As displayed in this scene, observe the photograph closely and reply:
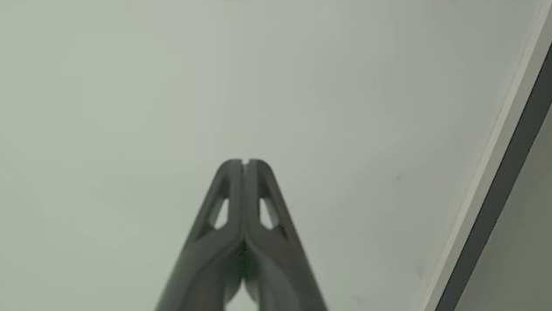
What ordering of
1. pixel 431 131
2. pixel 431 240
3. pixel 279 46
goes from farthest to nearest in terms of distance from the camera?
pixel 431 240 > pixel 431 131 > pixel 279 46

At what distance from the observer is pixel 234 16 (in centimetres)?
53.1

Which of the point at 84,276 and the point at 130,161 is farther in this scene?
the point at 84,276

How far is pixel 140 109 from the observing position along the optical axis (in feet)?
1.895

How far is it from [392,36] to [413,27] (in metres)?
0.029

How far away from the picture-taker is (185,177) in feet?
2.096

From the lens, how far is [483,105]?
0.636 meters

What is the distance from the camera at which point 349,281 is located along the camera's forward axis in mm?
786

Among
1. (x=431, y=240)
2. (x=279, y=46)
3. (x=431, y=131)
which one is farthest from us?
(x=431, y=240)

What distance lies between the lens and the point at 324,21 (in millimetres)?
547

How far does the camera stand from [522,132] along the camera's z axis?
656 millimetres

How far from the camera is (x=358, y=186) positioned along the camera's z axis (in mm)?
682

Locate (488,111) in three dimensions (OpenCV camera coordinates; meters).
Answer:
(0.312, -0.065, 0.643)

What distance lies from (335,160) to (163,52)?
0.971 feet

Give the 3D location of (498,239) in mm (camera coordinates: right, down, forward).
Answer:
(378, 142, 746)

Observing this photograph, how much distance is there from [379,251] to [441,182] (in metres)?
0.161

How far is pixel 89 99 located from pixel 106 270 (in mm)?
313

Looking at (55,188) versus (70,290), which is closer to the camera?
(55,188)

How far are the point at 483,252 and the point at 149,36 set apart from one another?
2.195ft

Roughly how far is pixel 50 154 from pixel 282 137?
337mm

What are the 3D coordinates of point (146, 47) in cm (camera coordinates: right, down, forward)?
(-16.8, -14.0, 53.7)

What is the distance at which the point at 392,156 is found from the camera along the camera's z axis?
662 mm

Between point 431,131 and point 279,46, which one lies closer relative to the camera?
point 279,46
